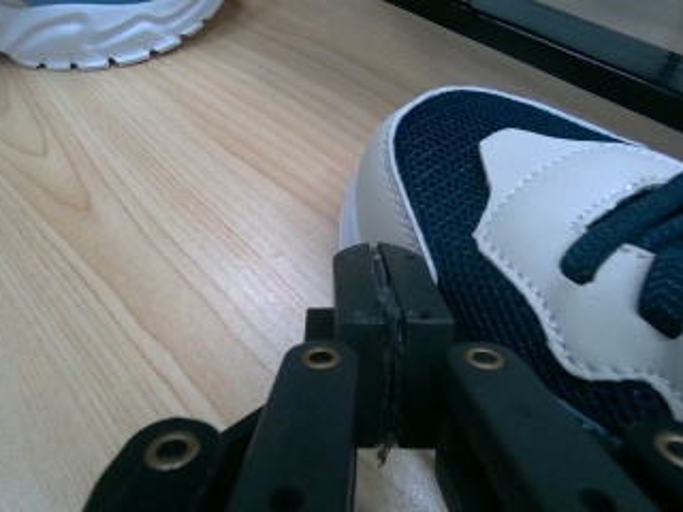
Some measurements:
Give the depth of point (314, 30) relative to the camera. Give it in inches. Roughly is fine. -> About 9 in
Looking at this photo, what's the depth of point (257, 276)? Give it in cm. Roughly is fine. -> About 15 cm
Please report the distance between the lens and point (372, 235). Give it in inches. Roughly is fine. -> About 4 in
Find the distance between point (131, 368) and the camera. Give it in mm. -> About 130 mm
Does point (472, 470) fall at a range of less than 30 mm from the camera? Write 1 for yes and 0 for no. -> 0
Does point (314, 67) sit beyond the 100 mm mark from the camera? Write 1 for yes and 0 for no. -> 1
